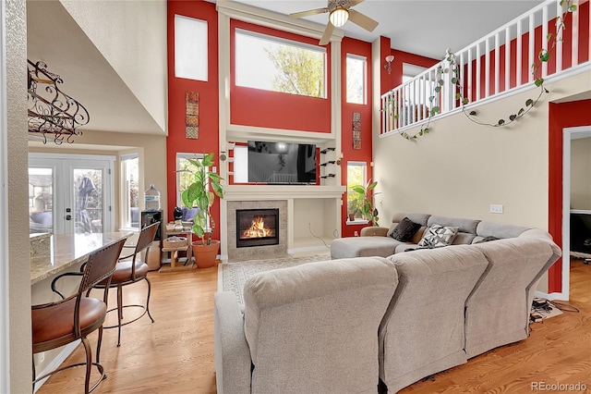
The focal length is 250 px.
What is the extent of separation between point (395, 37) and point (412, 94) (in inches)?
70.0

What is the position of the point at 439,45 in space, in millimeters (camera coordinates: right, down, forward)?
(3456, -3634, 6121)

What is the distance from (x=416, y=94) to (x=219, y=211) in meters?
4.54

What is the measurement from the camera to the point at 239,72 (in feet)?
17.1

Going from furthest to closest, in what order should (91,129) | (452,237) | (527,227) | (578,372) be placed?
1. (91,129)
2. (452,237)
3. (527,227)
4. (578,372)

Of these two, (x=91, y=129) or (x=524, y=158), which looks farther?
(x=91, y=129)

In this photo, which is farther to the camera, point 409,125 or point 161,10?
point 409,125

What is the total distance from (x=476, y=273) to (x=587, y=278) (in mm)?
3601

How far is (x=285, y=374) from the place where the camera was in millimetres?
1278

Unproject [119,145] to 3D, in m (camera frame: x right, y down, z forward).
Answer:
(-3.13, -0.91, 4.52)

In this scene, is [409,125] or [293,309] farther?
[409,125]

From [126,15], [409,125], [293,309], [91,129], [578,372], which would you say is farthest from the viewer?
[409,125]

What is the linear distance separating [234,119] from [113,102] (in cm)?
240

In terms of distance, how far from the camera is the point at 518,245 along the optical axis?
1.82 m

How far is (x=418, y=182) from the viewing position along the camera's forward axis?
498 cm

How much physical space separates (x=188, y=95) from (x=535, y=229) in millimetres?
5562

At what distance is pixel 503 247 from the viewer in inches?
69.8

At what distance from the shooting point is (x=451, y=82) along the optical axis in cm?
428

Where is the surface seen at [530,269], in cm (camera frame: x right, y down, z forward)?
(175, 54, 190)

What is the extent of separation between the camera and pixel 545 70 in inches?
119

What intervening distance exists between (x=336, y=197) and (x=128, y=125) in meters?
4.10

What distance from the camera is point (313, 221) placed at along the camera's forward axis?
620 centimetres

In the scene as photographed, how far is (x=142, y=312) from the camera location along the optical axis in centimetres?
281
